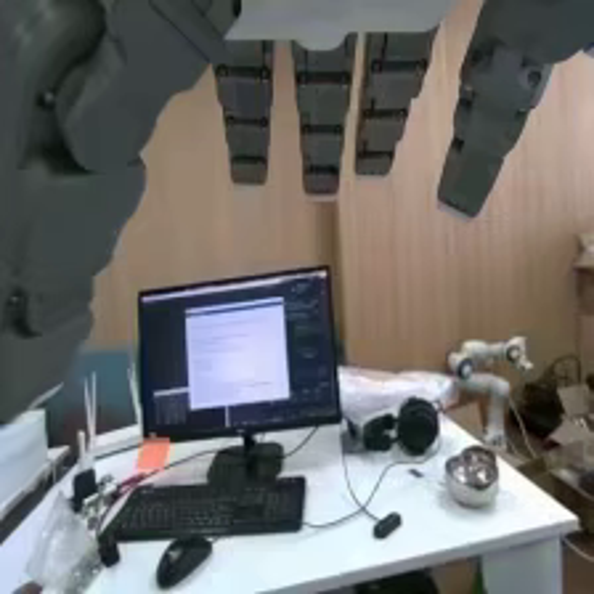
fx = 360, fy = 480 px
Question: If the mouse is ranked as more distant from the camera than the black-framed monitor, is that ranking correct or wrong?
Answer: Wrong

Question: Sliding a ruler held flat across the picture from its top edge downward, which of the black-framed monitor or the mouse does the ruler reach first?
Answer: The black-framed monitor

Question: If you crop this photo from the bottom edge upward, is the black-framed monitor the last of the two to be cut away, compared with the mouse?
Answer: Yes

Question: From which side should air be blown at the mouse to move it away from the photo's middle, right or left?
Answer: Right

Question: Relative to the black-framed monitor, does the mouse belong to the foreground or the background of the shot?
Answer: The foreground

